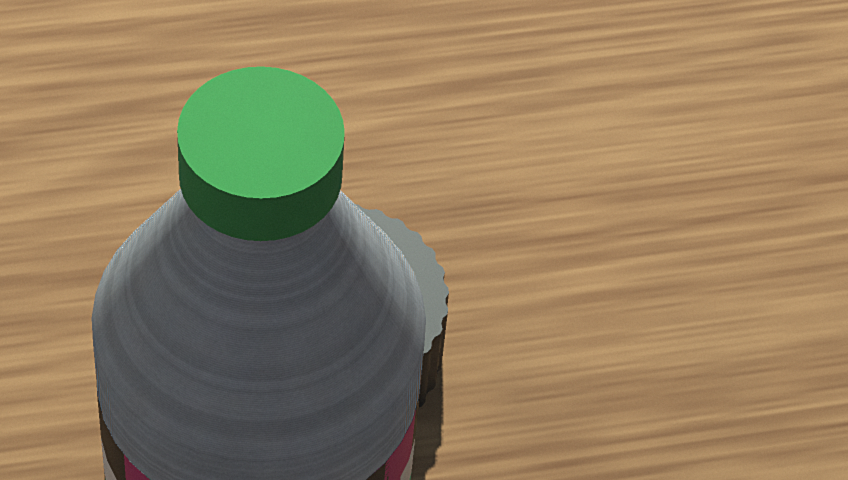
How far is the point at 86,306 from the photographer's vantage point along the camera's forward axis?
66.6 centimetres

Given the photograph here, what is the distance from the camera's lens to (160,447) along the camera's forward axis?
0.487m

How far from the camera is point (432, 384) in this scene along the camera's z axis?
655 mm

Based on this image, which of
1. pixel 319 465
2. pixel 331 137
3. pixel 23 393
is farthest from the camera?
pixel 23 393

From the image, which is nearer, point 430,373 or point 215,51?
point 430,373

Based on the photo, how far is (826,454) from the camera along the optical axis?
0.652 meters

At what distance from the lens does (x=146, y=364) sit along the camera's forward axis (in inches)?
18.89

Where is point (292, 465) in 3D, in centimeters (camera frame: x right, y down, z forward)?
(-2.5, 4.3, 48.3)

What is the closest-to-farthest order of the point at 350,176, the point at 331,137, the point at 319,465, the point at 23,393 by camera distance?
the point at 331,137
the point at 319,465
the point at 23,393
the point at 350,176

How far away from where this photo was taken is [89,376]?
0.653 metres

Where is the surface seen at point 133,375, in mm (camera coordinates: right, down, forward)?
(-56, 26, 483)

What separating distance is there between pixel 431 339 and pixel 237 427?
0.532 ft

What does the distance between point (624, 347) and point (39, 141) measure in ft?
0.563

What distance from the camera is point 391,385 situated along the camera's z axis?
488 millimetres

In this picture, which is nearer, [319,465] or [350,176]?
[319,465]

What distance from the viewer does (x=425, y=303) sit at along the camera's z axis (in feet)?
2.103

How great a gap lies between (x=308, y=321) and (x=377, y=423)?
0.101 ft

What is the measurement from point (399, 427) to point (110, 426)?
0.190 feet

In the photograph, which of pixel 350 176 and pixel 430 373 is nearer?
pixel 430 373

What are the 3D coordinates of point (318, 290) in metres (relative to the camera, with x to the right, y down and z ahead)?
(-0.020, 0.009, 0.468)

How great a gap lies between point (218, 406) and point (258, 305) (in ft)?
0.078

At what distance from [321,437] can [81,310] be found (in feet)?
0.648

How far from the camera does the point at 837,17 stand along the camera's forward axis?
2.429ft
